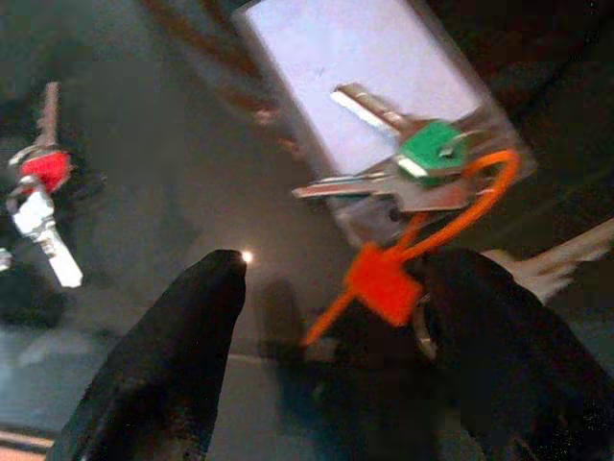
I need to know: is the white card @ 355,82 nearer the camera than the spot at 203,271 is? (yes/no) No.
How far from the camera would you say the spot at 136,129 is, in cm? I'd estimate 14.3 cm.
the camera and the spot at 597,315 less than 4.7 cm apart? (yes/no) No.
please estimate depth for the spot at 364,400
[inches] I'd say 4.2 in.
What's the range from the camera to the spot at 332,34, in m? That's 0.137 m.
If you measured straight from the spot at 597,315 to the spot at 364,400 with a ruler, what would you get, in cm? Approximately 6.7 cm.
